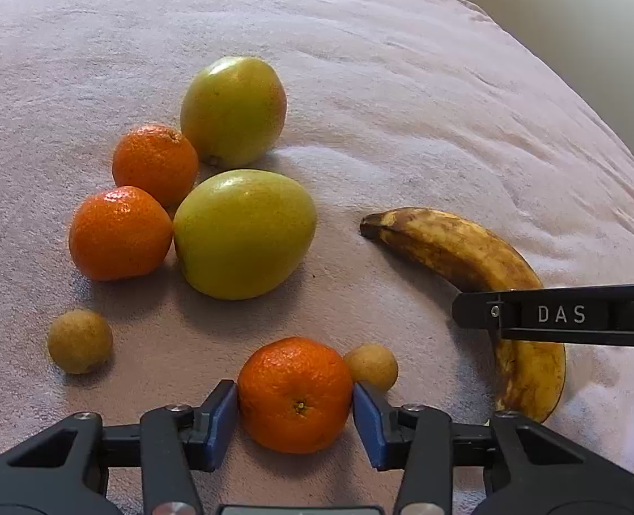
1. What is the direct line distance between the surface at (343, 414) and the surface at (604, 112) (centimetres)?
Around 175.5 cm.
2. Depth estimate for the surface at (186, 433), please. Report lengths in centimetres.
Around 9.8 cm.
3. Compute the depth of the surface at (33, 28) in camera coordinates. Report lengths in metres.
Around 0.297 m.
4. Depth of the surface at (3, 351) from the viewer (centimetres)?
Around 14.6 cm.
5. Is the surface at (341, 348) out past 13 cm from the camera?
Yes.
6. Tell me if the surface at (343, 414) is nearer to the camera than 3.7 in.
No.
